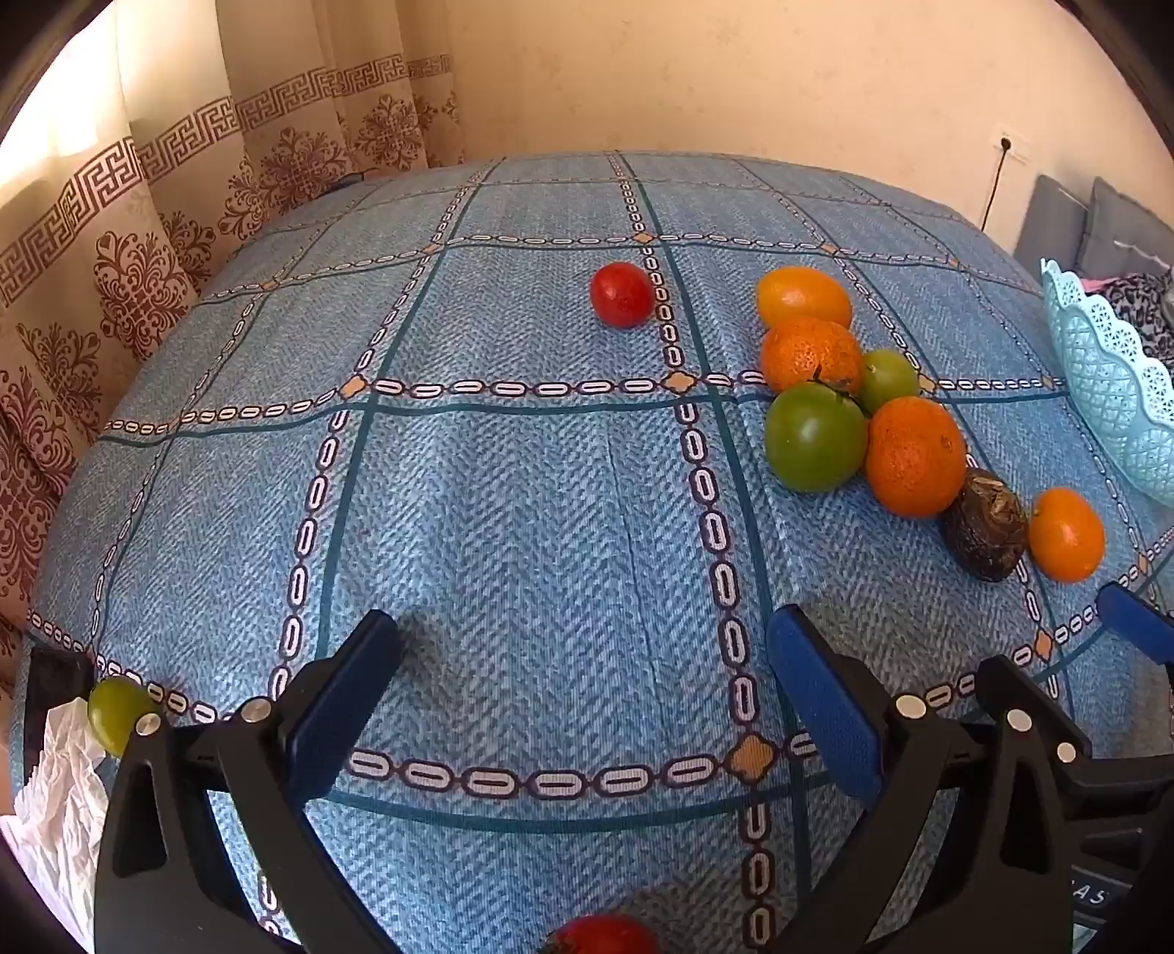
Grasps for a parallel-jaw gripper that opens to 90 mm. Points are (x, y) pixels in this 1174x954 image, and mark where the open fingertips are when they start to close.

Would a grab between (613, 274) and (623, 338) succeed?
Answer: Yes

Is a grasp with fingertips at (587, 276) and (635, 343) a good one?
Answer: Yes

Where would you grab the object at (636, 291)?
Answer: [[565, 301], [680, 306]]

